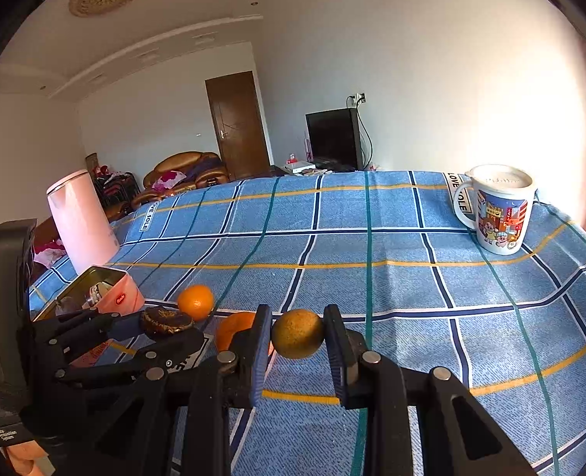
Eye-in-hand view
### Is the surface at x=461, y=115 in front of the surface at x=223, y=251, as seen from the camera? Return a boolean.
false

### Tell me by how much the surface at x=166, y=87 is farther from the camera than the surface at x=344, y=441. Answer in inches.
119.3

### In this picture, how far from the camera is the yellowish round fruit at pixel x=298, y=333 in inches?
4.0

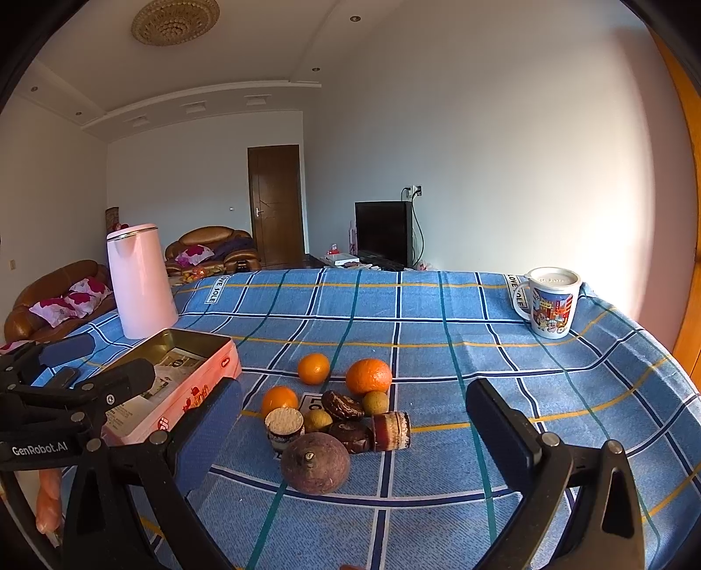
### Is the printed mug at pixel x=550, y=303 in front of the big brown-purple round fruit at pixel x=316, y=463, as seen from the camera? Return a boolean.
false

### Tell me by how much the surface at x=296, y=379 is farther from the camera than the surface at x=464, y=392. Answer in inches.
1.8

### In this picture, how far from the camera is the surface at x=351, y=403 in inches?
9.4

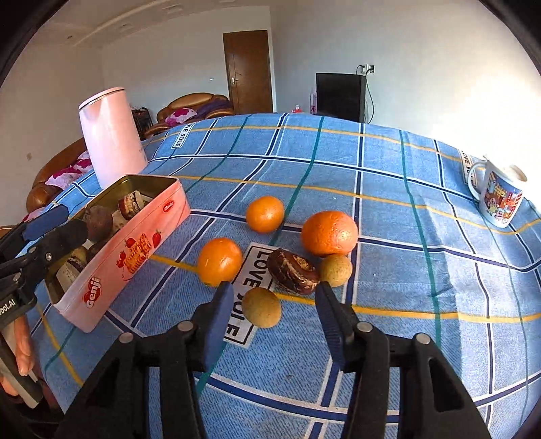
### Is the pink tin at pixel x=135, y=256 in front of the dark wrinkled fruit at pixel x=293, y=270, as seen from the camera? Return a boolean.
false

### Tell me by how much the surface at x=247, y=103 is farther from the camera than the surface at x=360, y=196. Answer in inches.
134.6

### In this picture, how far from the camera is the surface at x=169, y=104 in inches?
115.4

